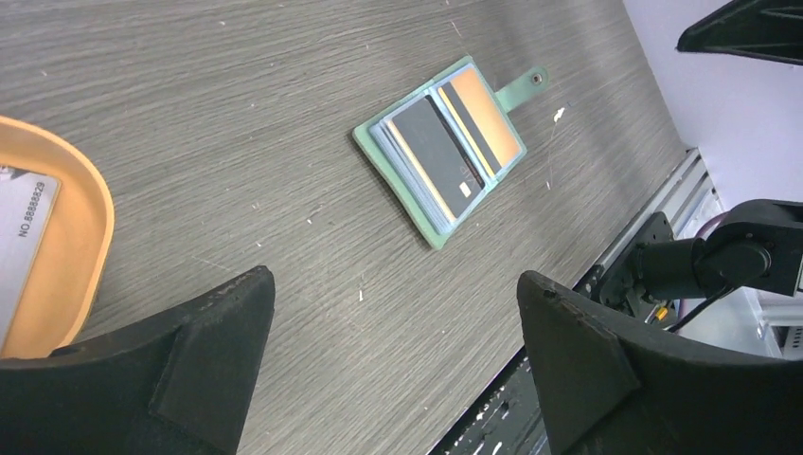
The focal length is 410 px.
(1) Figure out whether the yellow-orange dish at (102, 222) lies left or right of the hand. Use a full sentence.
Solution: For alignment with the yellow-orange dish at (102, 222), the direction of travel is left.
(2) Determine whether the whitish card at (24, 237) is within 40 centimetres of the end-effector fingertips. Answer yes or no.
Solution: yes
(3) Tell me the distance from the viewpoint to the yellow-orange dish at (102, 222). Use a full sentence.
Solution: The distance between the camera and the yellow-orange dish at (102, 222) comes out to 18.0 centimetres.
